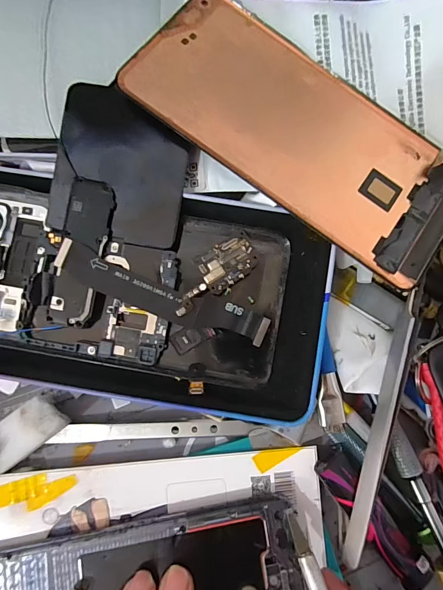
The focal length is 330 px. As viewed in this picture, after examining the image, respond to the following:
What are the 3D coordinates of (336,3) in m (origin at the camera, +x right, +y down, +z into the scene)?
(0.059, -0.148, 0.176)

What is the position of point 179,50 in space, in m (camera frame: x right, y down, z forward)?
(-0.019, -0.112, 0.162)

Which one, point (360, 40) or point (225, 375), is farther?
point (360, 40)

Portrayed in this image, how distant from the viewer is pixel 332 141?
158mm

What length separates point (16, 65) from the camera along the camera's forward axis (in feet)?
0.532

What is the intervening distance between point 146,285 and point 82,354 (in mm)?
43

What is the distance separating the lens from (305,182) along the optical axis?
0.496 feet

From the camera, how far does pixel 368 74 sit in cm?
17.0

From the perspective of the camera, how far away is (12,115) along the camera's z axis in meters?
0.163

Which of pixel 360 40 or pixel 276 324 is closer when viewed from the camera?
pixel 276 324

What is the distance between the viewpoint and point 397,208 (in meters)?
0.153

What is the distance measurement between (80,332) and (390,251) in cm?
14.5

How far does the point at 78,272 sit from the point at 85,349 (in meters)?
0.035

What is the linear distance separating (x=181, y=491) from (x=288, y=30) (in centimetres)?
23.8

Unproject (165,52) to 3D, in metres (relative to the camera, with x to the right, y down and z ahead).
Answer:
(-0.025, -0.111, 0.161)

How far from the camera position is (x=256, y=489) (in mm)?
166

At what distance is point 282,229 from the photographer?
0.522 ft

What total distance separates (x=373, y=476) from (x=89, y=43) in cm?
24.7

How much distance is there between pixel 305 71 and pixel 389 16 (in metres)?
0.058

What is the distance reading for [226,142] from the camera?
6.01 inches
